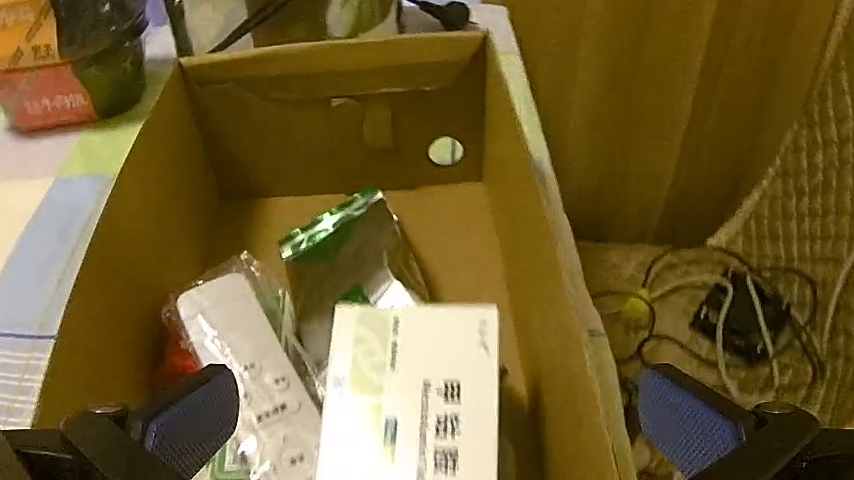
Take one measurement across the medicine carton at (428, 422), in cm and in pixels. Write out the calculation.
Physical size: about 7.0 cm
Edge pixels: (321, 421), (498, 424)
Size in pixels = sqrt((498 - 321)^2 + (424 - 421)^2) = 177 px
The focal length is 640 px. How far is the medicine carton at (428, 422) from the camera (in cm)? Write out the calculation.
Depth = focal length * physical size / size in pixels = 640 * 7.0 / 177 = 25.3 cm
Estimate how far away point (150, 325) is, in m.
0.32
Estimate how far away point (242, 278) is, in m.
0.31
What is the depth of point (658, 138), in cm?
86.0
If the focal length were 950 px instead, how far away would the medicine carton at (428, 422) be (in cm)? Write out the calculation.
Depth = focal length * physical size / size in pixels = 950 * 7.0 / 177 = 37.6 cm
